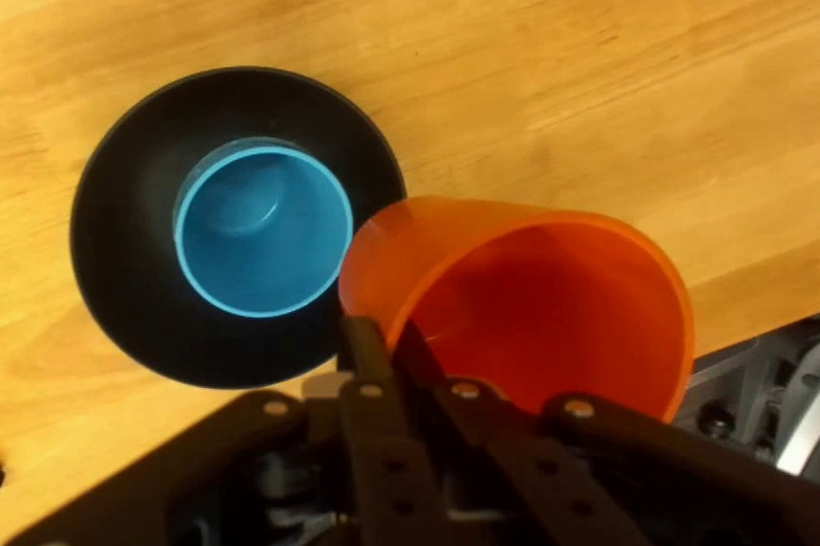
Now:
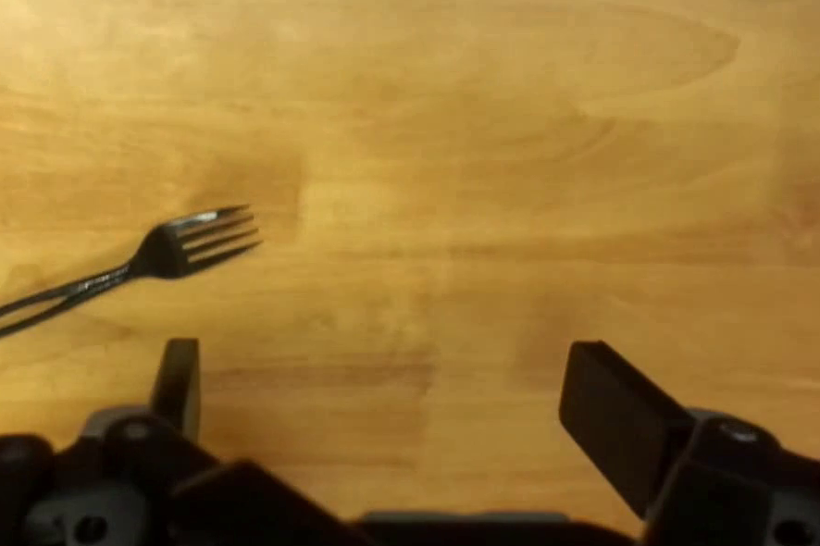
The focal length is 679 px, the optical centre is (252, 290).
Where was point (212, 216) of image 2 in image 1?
out of view
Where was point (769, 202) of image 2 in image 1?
out of view
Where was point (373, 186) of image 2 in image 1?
out of view
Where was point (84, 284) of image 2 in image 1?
out of view
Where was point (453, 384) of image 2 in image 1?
out of view
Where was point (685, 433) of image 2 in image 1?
on the gripper
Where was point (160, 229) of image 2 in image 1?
out of view
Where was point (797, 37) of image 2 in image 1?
out of view
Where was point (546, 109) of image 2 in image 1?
out of view
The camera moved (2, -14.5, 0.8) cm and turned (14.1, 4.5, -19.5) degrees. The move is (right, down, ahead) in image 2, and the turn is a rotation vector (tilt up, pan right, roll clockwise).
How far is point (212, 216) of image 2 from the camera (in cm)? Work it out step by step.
In image 1: out of view, so can't triangulate
Estimated depth ≈ 33.7 cm
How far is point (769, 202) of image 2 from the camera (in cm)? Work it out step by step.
In image 1: out of view, so can't triangulate
Estimated depth ≈ 37.8 cm
